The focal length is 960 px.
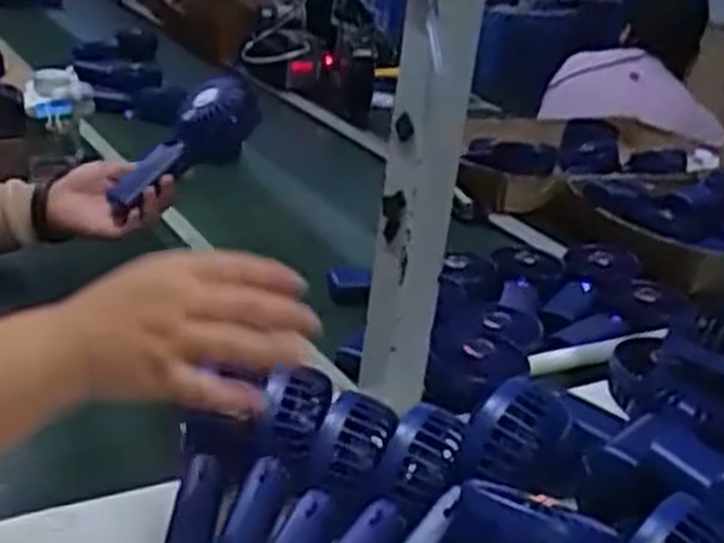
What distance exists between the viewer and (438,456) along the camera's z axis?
24.41 inches

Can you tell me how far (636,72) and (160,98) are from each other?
137.2 cm

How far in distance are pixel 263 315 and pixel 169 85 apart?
4.549 ft

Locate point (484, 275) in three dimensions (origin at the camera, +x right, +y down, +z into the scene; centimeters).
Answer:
(14.0, 0.4, 111.4)

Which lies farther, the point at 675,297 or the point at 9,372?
the point at 675,297

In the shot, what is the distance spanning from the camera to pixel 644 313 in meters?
1.100

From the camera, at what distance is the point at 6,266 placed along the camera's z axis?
103.4 cm

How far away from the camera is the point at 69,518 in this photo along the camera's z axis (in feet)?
2.050

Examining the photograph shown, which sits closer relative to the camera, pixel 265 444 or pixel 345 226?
pixel 265 444

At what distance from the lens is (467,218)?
4.685 feet

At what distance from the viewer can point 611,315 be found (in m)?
1.061

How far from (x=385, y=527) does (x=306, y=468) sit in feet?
0.225

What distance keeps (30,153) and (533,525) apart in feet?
3.292

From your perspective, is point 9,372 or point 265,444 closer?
point 9,372

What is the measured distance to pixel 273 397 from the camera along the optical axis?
2.103 feet

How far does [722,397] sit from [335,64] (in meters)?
1.456

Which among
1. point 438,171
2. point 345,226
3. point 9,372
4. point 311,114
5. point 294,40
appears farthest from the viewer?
point 294,40

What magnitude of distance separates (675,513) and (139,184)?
0.659 metres

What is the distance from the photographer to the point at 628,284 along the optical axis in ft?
3.728

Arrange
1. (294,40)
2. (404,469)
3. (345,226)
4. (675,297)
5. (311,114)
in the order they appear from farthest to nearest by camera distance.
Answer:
(294,40)
(311,114)
(345,226)
(675,297)
(404,469)

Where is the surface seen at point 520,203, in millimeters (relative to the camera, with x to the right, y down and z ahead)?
(239, -103, 1468)

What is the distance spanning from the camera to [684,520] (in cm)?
50.1

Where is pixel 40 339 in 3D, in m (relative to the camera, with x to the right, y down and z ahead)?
(-0.175, 0.037, 0.516)
